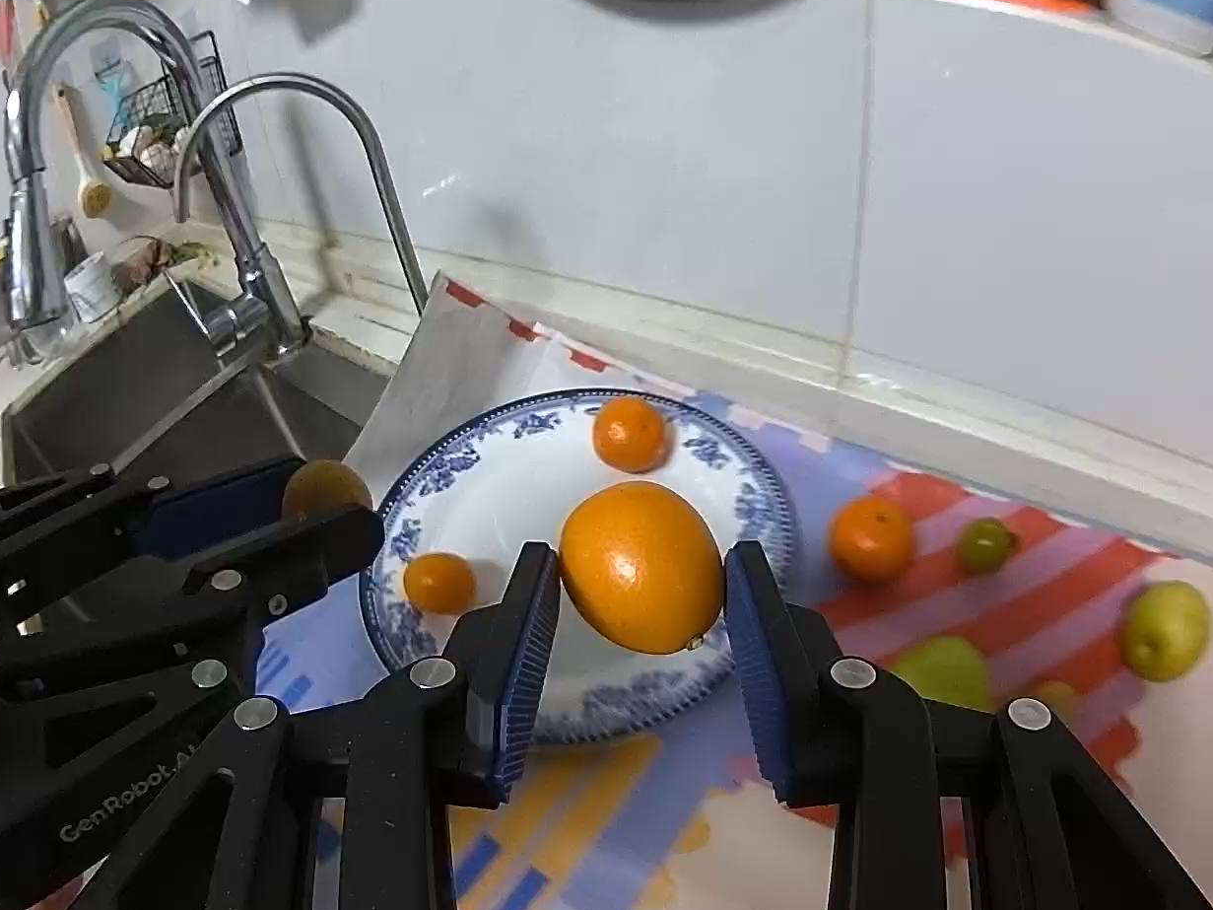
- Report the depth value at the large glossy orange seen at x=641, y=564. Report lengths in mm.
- From the viewpoint of this photo, the large glossy orange seen at x=641, y=564 is 109mm away.
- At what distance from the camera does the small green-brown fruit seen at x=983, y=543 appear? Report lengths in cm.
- In this image, the depth of the small green-brown fruit seen at x=983, y=543 is roughly 25.3cm.
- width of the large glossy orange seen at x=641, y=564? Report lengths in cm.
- The true width of the large glossy orange seen at x=641, y=564 is 3.0cm.
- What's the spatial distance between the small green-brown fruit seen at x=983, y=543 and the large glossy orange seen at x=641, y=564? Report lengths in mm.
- The straight-line distance between the small green-brown fruit seen at x=983, y=543 and the large glossy orange seen at x=641, y=564 is 223mm.
